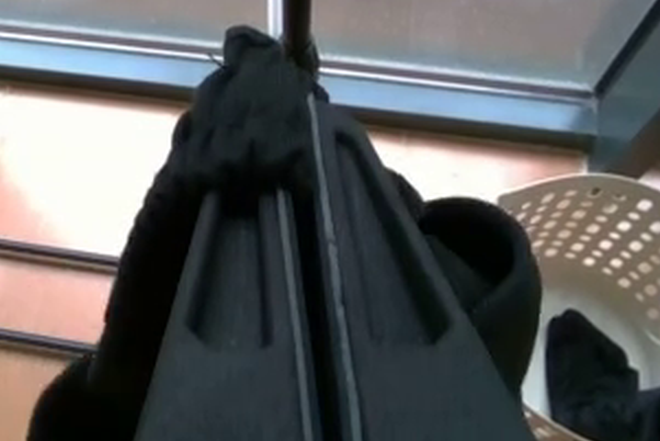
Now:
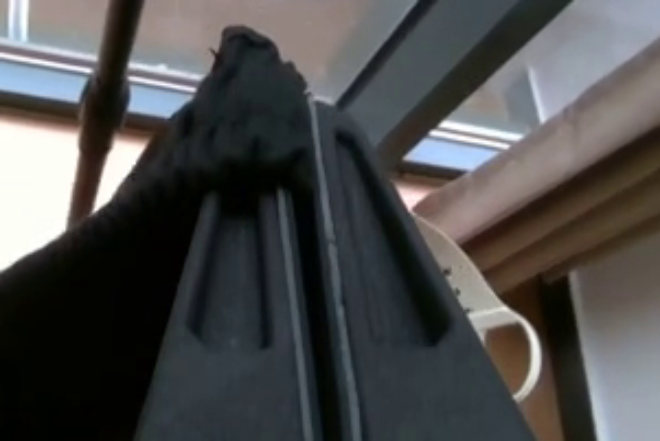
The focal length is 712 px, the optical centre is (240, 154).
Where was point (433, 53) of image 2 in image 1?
out of view
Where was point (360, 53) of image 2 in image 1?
[619, 29]
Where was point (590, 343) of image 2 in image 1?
out of view
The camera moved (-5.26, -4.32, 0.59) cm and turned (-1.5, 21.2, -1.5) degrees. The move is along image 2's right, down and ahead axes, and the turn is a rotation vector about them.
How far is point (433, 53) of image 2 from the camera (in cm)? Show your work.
Same point in image 1: out of view, so can't triangulate
Depth by eye ≈ 109.3 cm
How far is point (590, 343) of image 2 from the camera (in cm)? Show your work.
Same point in image 1: out of view, so can't triangulate
Depth by eye ≈ 134.8 cm
